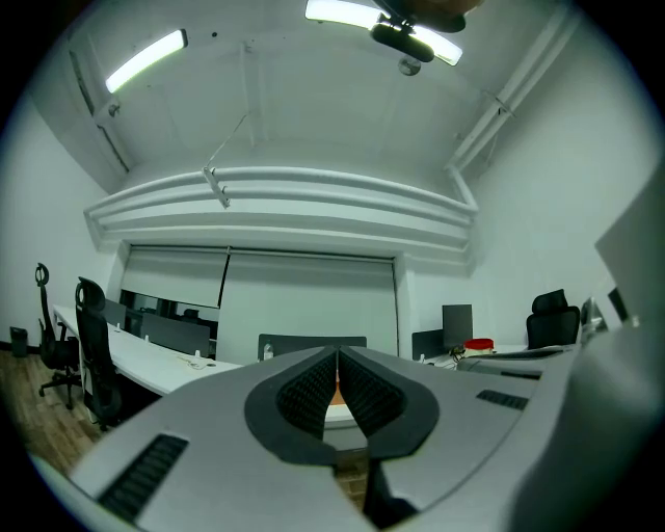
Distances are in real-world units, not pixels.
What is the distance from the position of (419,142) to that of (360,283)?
2083 mm

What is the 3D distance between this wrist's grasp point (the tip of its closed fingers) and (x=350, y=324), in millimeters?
1437

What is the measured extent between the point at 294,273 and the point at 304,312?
1.299 feet

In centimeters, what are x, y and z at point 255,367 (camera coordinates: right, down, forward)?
(-4.2, 5.3, 7.1)

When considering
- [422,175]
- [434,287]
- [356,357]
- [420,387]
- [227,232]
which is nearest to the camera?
[420,387]

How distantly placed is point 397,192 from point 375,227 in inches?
18.37

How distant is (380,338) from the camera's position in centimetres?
143.9

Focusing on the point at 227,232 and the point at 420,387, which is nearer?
the point at 420,387

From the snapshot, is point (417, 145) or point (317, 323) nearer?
point (317, 323)

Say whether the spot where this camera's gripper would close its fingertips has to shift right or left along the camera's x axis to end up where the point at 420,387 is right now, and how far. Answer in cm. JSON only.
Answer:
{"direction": "right", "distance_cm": 2.8}

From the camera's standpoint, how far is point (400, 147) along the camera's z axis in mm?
1760

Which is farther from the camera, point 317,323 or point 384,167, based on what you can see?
point 384,167

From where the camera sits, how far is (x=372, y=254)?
1643mm

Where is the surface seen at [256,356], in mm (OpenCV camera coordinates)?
(-707, 819, 1243)

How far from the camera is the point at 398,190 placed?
106.9cm

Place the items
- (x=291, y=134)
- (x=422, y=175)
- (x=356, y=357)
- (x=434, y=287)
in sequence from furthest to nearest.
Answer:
(x=422, y=175), (x=291, y=134), (x=434, y=287), (x=356, y=357)

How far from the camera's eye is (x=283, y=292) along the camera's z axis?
147.6 cm

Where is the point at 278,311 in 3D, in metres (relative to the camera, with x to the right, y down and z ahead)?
(-0.513, 0.412, 1.412)

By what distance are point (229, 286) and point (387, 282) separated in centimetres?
165.3

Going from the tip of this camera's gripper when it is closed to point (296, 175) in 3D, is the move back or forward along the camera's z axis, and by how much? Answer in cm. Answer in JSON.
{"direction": "forward", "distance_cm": 87.1}

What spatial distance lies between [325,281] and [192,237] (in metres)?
1.497

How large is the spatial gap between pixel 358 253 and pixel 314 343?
97.4 centimetres

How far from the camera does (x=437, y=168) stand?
1.939 m

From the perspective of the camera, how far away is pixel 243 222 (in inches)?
56.89

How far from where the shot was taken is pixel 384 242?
1567mm

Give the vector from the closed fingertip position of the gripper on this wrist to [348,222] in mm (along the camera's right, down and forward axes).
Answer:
(139, -488, 1374)

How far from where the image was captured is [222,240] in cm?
140.0
